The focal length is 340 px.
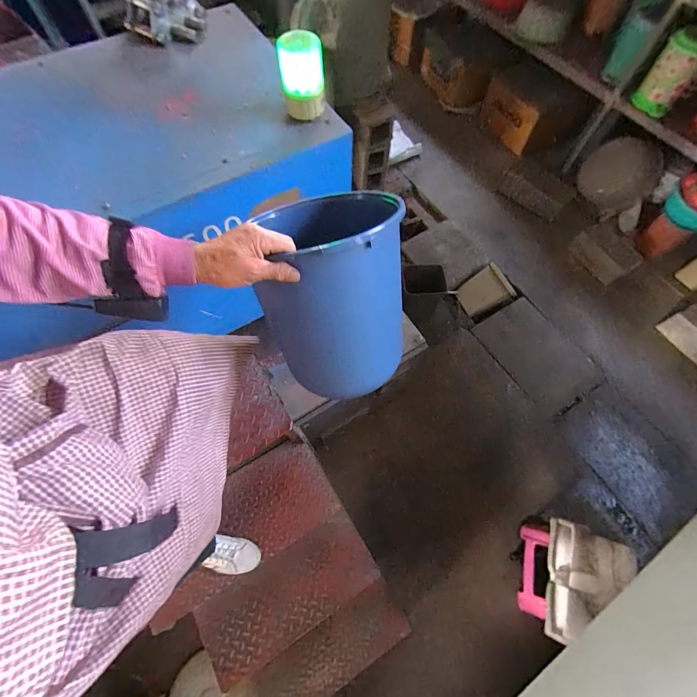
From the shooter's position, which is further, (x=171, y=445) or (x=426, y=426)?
(x=426, y=426)

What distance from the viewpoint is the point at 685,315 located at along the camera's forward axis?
2050 mm

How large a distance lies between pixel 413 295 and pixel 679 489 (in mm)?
1680

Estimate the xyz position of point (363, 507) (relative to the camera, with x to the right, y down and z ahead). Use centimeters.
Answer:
(8.8, 92.5, 201.7)

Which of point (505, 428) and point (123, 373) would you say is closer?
point (123, 373)

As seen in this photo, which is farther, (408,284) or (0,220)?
(408,284)

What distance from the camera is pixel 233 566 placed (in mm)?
1013

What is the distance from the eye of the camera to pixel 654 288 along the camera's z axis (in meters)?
2.159

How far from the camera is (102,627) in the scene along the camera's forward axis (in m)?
0.383

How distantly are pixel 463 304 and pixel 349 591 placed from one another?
5.773ft

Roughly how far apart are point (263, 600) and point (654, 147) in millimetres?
3060

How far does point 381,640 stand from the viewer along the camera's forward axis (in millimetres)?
1405

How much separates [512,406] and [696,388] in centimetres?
95.5

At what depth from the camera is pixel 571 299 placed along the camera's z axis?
233.9cm

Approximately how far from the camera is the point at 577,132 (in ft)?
7.226

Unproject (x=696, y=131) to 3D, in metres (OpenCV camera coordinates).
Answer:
(1.870, -1.166, 1.835)

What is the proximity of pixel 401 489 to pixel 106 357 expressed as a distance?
194.9 cm

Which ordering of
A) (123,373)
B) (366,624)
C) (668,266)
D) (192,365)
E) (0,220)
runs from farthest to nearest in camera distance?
(668,266) → (366,624) → (192,365) → (123,373) → (0,220)

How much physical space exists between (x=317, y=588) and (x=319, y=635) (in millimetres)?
390

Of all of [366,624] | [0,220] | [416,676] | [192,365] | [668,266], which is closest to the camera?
[0,220]

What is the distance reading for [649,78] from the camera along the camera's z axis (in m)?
1.739

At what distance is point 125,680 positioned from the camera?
1.426m

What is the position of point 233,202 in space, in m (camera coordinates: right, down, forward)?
(-0.248, -0.317, 0.739)
